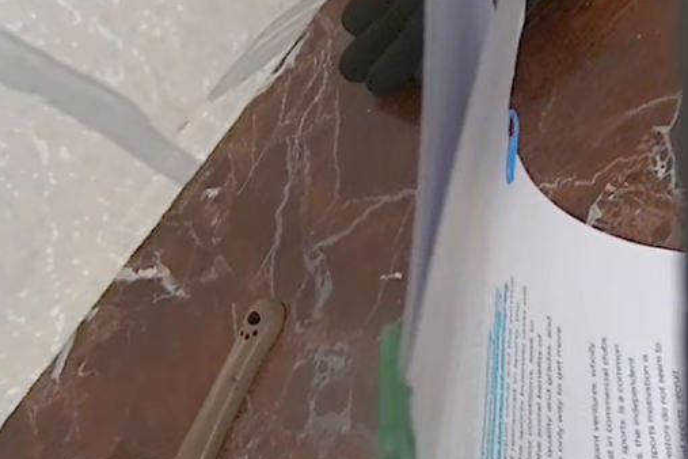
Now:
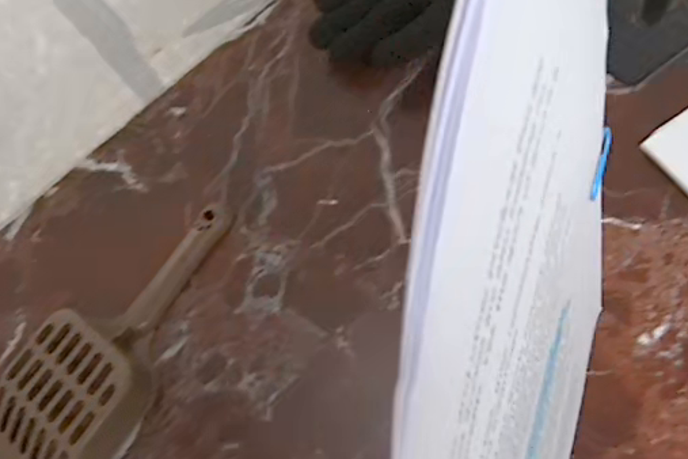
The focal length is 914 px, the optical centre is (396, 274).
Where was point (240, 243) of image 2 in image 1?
[296, 347]
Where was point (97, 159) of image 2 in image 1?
[135, 267]
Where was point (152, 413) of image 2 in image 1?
out of view
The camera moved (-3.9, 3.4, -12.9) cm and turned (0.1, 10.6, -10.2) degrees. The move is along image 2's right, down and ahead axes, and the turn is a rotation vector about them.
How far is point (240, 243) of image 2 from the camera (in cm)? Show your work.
Match in image 1: (296, 347)
Lens distortion: small
Without the rotation = (296, 347) rotated by (-0.1, -10.6, 10.2) degrees = (108, 316)
Disparity in x = 108 - 240 = -132 px
Pixels from centre = 108 - 396 = -288 px
Depth = (focal length × move right - pixels from centre × move ahead) / disparity = (914 × (-3.9) - (-288) × (-12.9)) / (-132) = (-3564.6 - 3715.2) / (-132) = -7279.8 / (-132) = 55.1 cm
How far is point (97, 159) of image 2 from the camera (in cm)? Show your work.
Match in image 1: (135, 267)
Lens distortion: small, but non-square pixels can throw off triangulation
Estimated depth ≈ 62.4 cm
